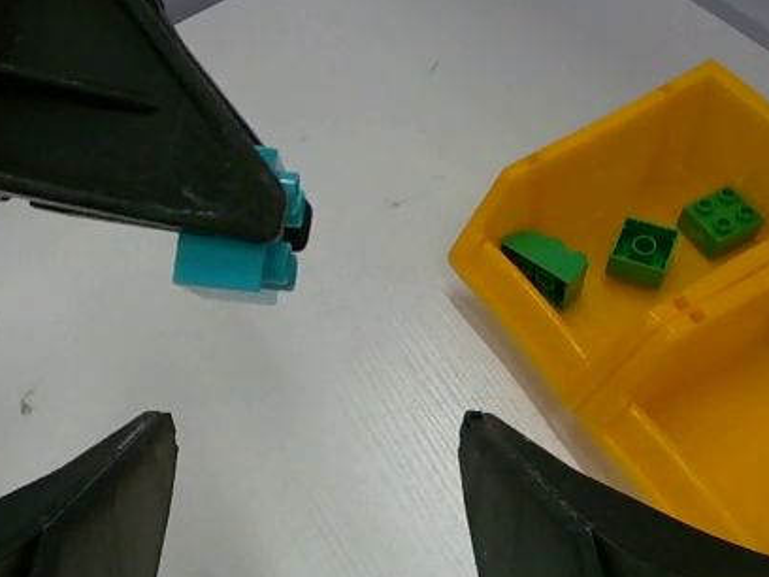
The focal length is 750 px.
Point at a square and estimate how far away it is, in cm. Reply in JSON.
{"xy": [641, 259], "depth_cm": 42.2}
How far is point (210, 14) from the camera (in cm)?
64.4
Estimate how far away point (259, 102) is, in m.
0.574
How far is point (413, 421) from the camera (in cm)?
41.8
